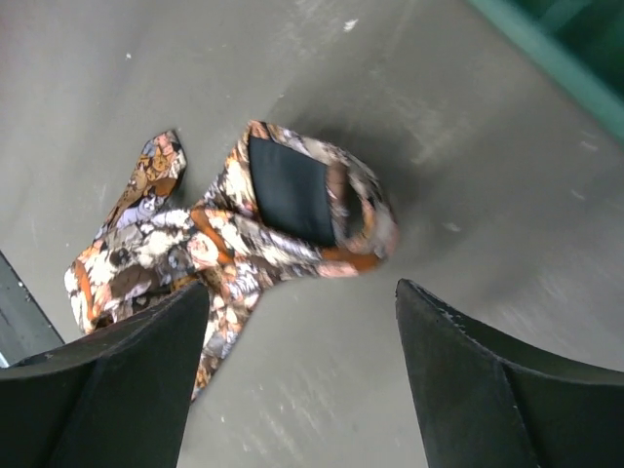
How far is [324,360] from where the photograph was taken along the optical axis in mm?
248

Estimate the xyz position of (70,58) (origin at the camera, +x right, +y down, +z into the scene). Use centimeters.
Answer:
(-18.2, -13.5, 28.5)

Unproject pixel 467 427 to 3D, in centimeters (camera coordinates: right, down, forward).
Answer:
(3.5, 4.3, 8.5)

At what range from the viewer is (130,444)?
0.272 ft

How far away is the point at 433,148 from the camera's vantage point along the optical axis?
0.613ft

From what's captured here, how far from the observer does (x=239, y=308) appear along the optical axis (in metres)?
0.266

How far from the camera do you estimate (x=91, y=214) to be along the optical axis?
0.320 meters

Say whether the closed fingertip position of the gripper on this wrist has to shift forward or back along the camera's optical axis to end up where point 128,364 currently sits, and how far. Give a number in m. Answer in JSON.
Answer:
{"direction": "back", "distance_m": 0.068}

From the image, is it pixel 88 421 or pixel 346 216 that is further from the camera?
pixel 346 216

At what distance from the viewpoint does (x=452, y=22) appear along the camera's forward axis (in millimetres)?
170

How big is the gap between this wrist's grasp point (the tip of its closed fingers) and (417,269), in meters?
0.083

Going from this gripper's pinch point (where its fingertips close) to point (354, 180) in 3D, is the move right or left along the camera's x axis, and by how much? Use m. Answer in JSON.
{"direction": "right", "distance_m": 0.022}

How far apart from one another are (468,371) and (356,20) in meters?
0.173

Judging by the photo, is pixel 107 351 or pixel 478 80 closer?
pixel 107 351

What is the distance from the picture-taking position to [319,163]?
6.58 inches

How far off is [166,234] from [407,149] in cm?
15.3

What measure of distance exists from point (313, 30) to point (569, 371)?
0.191 metres

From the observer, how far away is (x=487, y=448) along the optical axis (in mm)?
76

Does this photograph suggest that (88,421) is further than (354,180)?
No

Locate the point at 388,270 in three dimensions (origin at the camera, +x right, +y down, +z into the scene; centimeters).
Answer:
(4.3, 1.9, 21.3)

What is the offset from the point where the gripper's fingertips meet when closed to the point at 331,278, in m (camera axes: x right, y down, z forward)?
(0.016, 0.005, 0.082)

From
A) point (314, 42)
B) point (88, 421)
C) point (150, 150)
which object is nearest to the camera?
point (88, 421)

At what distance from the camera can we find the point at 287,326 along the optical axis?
25.5cm

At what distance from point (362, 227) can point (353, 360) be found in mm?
104

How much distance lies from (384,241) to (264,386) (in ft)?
0.536

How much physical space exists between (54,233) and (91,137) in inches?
4.49

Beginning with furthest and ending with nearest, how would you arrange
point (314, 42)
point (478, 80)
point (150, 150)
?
point (150, 150) > point (314, 42) > point (478, 80)
